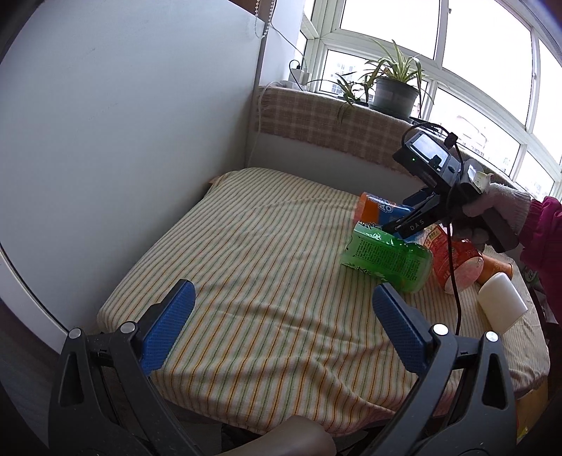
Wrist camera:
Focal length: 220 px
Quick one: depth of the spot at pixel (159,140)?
Around 28.3 cm.

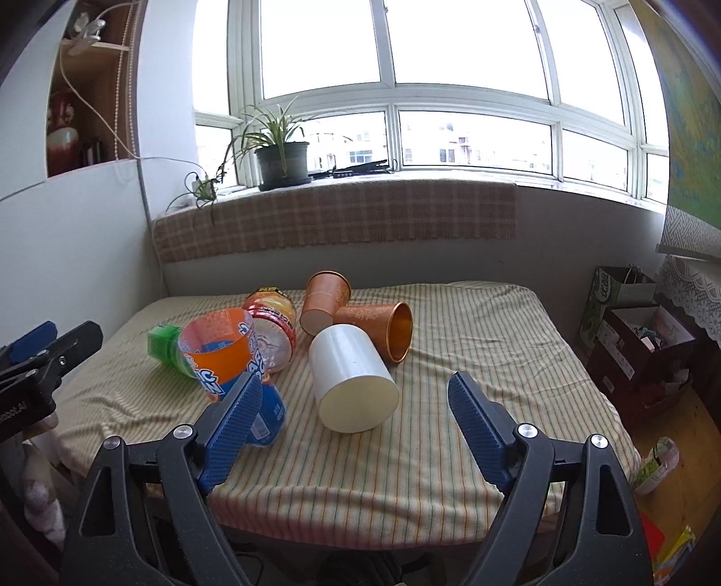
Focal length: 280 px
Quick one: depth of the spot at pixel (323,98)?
Around 104.1 cm.

